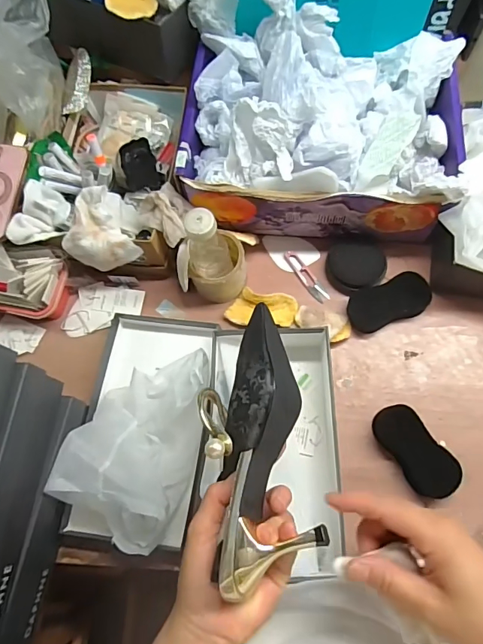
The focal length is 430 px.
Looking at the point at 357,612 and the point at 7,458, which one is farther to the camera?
the point at 7,458

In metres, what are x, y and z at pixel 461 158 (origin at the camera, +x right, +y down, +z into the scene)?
(0.303, -0.226, 0.575)

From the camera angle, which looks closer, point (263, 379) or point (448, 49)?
point (263, 379)

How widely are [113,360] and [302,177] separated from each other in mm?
386

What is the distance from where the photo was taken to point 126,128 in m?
0.74

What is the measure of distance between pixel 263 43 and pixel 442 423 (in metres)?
0.62

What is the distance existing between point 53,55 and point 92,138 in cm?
19.4

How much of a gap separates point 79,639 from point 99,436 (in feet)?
1.84

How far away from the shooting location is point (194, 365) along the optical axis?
1.875 feet

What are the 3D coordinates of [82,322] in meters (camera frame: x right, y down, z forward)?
(-0.254, 0.000, 0.703)

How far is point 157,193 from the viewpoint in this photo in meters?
0.62

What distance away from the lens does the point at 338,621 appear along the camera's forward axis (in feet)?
1.19

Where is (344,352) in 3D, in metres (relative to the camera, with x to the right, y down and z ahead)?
(0.157, 0.047, 0.654)

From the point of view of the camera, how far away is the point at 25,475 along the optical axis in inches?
19.99

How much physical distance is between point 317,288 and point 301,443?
24.1 cm

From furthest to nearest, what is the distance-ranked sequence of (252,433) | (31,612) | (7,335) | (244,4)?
(7,335), (244,4), (31,612), (252,433)

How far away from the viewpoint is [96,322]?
0.70 metres

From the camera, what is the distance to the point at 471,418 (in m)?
0.61

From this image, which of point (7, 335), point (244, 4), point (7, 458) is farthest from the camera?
point (7, 335)

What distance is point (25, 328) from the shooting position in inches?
27.99

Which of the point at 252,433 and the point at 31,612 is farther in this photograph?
the point at 31,612

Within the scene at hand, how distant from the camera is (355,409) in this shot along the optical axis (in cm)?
62.5

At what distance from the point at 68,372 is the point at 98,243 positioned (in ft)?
0.66
